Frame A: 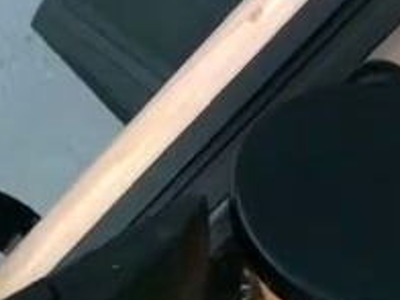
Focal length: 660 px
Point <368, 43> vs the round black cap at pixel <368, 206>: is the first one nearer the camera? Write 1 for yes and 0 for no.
0
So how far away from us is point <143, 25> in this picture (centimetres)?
approx. 55.7cm
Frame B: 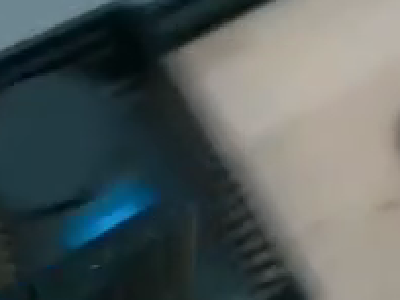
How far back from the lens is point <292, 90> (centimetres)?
approx. 32.0cm
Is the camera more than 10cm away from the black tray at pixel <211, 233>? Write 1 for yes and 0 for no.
1
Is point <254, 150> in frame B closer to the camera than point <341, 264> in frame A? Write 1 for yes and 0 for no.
0
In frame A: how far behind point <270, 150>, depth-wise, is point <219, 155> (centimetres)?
approx. 6.4cm
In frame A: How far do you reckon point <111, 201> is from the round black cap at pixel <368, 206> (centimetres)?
approx. 9.8cm
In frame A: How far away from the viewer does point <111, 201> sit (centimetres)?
approx. 18.3cm
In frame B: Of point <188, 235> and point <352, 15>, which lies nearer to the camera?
point <188, 235>
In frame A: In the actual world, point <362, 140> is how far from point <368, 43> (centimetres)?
approx. 5.8cm
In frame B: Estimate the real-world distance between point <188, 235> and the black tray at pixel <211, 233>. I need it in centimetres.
approx. 19.2cm
